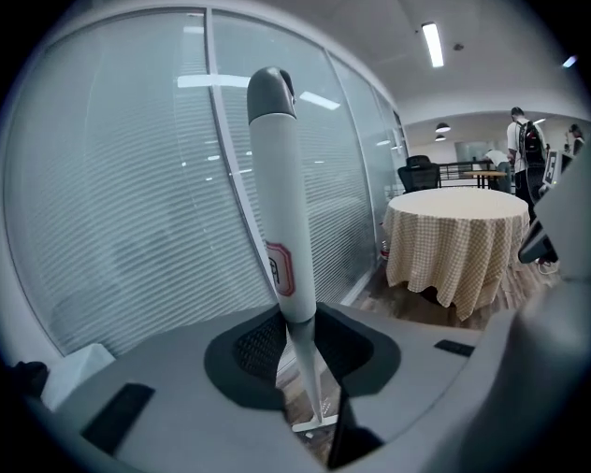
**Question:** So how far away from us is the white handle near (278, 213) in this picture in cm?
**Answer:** 6.5 cm

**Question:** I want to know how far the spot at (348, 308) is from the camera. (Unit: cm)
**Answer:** 8.9 cm

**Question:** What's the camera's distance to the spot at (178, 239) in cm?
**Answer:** 40.4 cm

